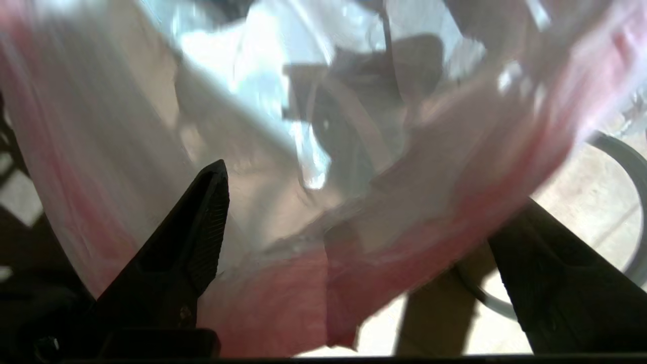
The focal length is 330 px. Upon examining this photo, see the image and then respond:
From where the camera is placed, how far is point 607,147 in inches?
14.15

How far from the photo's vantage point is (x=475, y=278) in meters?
0.422

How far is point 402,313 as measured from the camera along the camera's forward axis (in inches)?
17.78

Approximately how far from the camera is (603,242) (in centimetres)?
38.0

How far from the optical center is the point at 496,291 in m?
0.416
